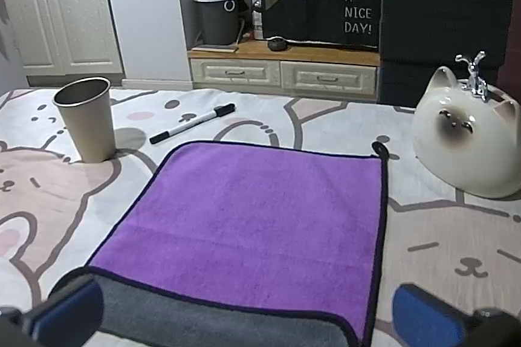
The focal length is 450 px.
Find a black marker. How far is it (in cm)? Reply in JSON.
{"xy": [226, 108], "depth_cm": 70.8}
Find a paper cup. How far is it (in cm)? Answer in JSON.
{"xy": [92, 113], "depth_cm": 57.4}
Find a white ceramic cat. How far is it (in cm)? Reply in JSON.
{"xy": [472, 135], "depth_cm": 47.0}
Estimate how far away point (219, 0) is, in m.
2.18
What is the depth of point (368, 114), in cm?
66.9
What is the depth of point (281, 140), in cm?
63.0
